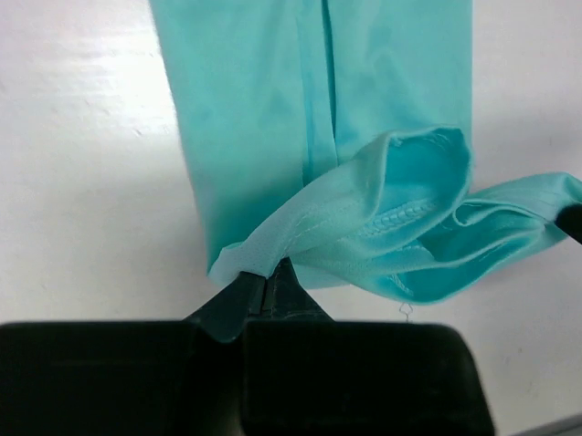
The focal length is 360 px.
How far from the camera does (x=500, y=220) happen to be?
0.653ft

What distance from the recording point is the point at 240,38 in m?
0.228

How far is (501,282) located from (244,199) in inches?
9.98

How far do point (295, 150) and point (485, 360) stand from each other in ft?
0.936

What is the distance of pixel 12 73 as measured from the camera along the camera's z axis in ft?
0.662

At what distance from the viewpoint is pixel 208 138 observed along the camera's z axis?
9.30 inches

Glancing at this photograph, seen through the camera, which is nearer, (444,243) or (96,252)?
(444,243)

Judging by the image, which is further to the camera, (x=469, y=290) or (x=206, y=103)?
(x=469, y=290)

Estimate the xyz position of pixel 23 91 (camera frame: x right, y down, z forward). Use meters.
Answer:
(-0.156, -0.074, 0.205)

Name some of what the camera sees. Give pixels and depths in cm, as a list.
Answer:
- teal cloth [365, 209]: 14.3 cm

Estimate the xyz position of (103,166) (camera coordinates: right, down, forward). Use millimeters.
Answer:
(-119, -33, 225)

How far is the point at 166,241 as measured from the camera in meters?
0.246

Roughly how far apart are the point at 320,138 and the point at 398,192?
0.313ft

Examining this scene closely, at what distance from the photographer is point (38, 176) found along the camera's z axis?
0.710ft

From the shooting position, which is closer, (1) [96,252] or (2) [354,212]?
(2) [354,212]

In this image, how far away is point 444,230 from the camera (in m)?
0.202

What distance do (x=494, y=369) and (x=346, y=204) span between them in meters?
0.325

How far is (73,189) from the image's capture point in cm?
22.3
